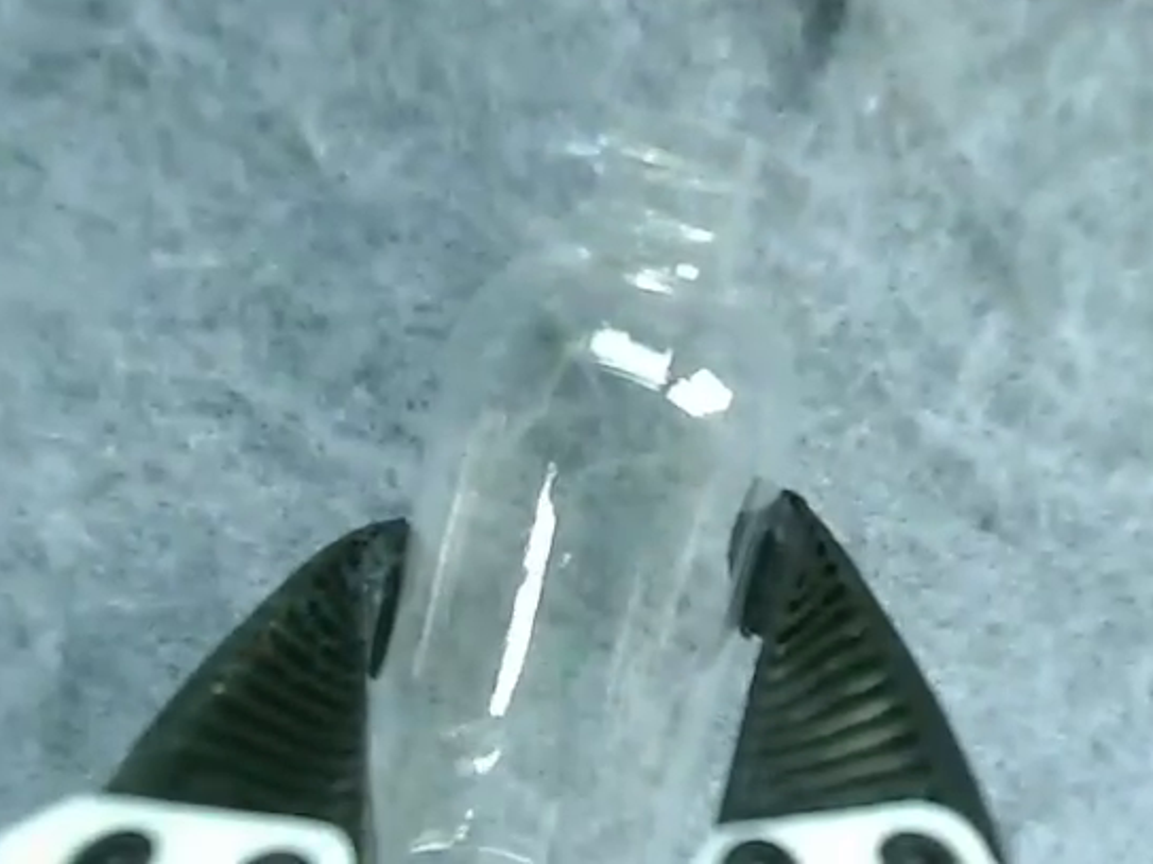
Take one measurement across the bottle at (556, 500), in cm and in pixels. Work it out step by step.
Real span ~ 4.1 cm
Opposite edges: (428, 477), (729, 531)
Span in pixels = sqrt((729 - 428)**2 + (531 - 477)**2) = 306 px
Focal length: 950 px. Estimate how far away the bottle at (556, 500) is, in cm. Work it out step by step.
Depth = focal length * real span / span in pixels = 950 * 4.1 / 306 = 12.7 cm
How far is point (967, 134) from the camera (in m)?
0.128
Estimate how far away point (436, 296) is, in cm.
12.9
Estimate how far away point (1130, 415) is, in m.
0.135
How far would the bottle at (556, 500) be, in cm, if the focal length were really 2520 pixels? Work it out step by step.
Depth = focal length * real span / span in pixels = 2520 * 4.1 / 306 = 33.8 cm
